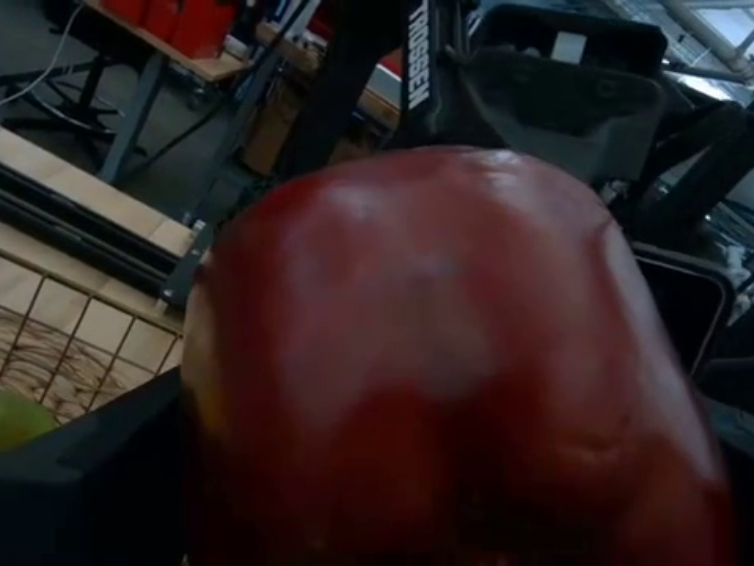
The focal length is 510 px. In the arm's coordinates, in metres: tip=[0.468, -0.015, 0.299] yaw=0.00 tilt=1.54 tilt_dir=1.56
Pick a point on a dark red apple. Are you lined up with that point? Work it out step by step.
Dark red apple: pixel (437, 379)
Spot straight below the gripper: below the picture
Error right in the picture ≈ -0.014 m
Error up in the picture ≈ -0.043 m, after correcting for the viewing angle (in raw pixels, the point is above the landing spot)
Picture right, in the arm's axes = (cos(yaw), sin(yaw)) = (cos(0.00), sin(0.00)) = (1.000, 0.000)
Picture up, in the arm's axes = (-sin(yaw), cos(yaw)) = (0.000, 1.000)
Move = error right × picture right + error up × picture up = -0.014 × (1.000, 0.000) + (-0.043) × (0.000, 1.000) = (-0.014, -0.043) m
New position = tip + move = (0.468, -0.015) + (-0.014, -0.043) = (0.454, -0.058) m
Length of the move = √((-0.014)² + (-0.043)²) = 0.045 m
Lined up (within 0.02 m)? 0.045 ≥ 0.02, so no
